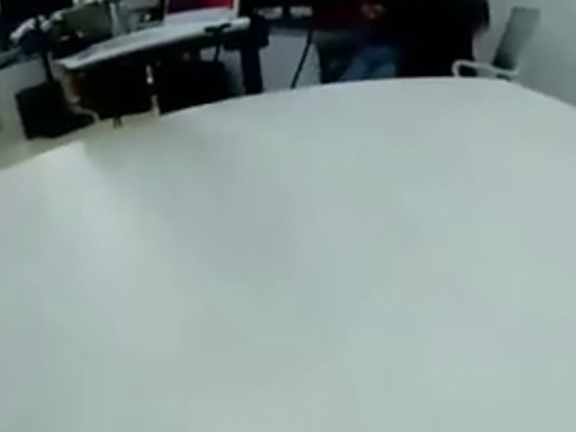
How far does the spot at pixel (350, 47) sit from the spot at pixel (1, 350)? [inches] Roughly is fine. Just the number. 77
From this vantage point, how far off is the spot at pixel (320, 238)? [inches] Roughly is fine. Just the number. 11
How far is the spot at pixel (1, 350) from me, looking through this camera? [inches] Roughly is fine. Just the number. 8
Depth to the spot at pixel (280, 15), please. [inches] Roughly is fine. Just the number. 94
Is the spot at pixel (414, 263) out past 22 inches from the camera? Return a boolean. False
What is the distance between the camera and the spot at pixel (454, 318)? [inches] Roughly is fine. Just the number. 9
